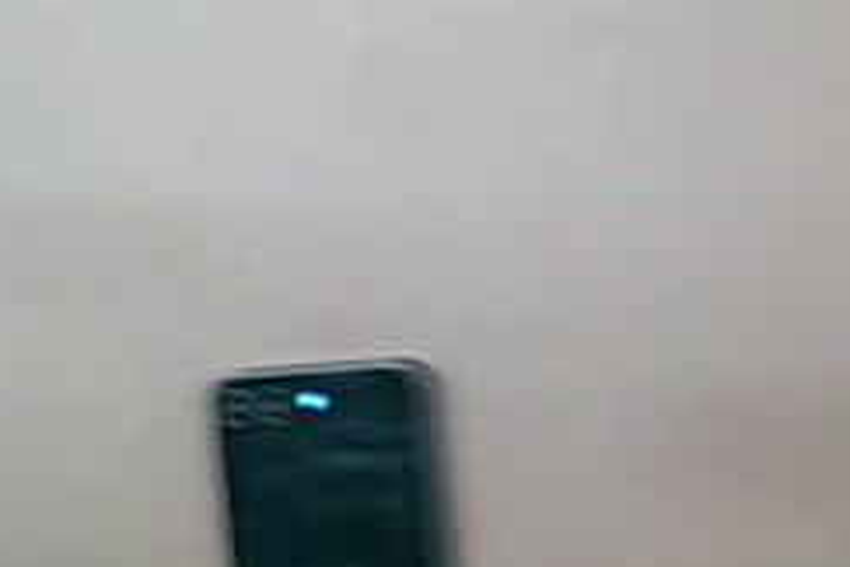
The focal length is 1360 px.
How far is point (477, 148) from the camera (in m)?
0.43
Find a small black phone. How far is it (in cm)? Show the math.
Position in the image: (327, 449)
Opposite edges: (224, 497), (440, 483)
Span in the image = √((440 − 224)² + (497 − 483)²) = 216 px
Physical span ≈ 7.5 cm
Depth = focal length × physical span ÷ span in the image = 1360 × 7.5 ÷ 216 = 47.2 cm
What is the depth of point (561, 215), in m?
0.43
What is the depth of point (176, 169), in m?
0.45
